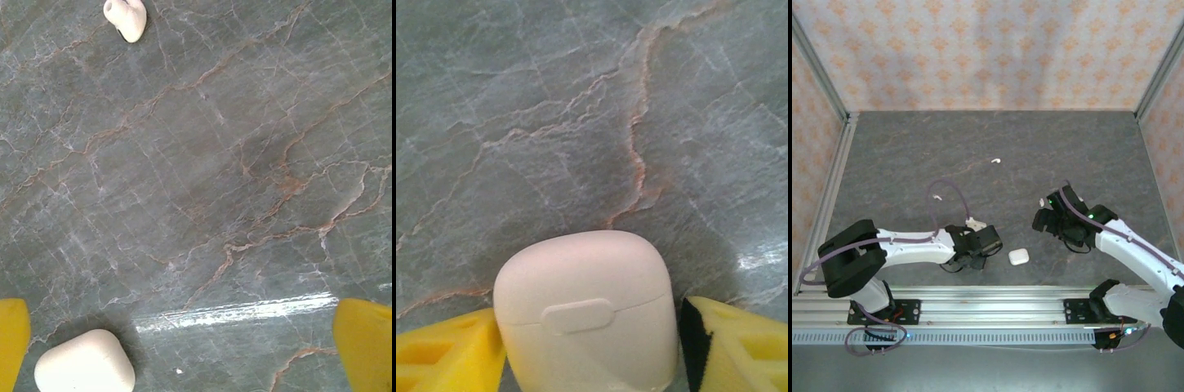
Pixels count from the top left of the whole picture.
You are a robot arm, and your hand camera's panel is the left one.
Prompt: I need the offset from my fingertips to the tiny white earbud at (x=125, y=18) along my own left/right, up/down and forward/back axes. [cm] Positive means right and up and forward.
Response: -3, +8, +11

